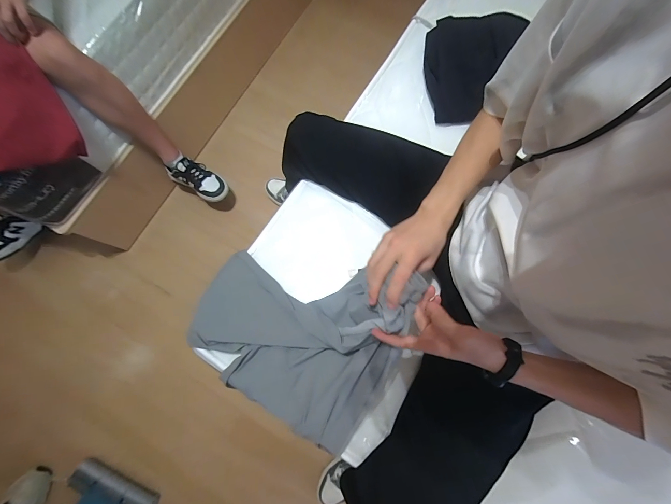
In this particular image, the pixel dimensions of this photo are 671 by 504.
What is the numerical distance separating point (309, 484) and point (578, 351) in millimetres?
920

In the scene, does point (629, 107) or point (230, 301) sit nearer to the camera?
point (629, 107)

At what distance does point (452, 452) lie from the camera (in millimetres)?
453

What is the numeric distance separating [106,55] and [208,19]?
429mm

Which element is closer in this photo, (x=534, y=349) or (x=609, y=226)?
(x=609, y=226)

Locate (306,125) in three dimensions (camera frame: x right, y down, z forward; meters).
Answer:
(-0.062, -0.271, 0.623)

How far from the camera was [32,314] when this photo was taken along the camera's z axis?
1051 mm

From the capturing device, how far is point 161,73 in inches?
37.79

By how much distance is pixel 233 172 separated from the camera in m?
1.206

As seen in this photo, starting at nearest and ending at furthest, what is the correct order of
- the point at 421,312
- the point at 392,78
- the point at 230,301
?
the point at 421,312, the point at 230,301, the point at 392,78

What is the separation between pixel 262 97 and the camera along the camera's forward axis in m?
1.309

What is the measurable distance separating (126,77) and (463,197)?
1035mm

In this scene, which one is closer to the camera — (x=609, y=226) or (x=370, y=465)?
(x=609, y=226)

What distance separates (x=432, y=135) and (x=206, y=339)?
0.634 metres

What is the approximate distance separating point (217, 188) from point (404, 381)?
2.997 feet

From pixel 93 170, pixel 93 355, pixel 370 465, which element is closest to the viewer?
pixel 370 465

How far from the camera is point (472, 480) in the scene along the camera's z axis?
0.447 metres

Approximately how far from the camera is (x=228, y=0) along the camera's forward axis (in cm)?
108.6

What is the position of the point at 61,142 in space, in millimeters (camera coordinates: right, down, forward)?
(-710, -284, 754)

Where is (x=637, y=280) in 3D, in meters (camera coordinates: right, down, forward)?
(0.232, 0.022, 0.223)

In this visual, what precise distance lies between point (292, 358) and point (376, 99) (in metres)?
0.601

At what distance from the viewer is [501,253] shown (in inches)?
16.41

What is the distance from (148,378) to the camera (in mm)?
1020
